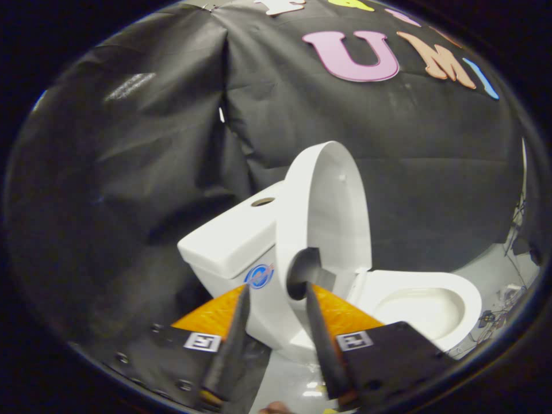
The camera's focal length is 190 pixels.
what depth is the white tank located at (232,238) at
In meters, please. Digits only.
0.216
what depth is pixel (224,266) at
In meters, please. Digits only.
0.187
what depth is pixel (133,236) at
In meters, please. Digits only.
0.253
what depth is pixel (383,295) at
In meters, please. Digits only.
0.351
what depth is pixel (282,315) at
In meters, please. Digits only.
0.262
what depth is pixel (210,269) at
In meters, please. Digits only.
0.200
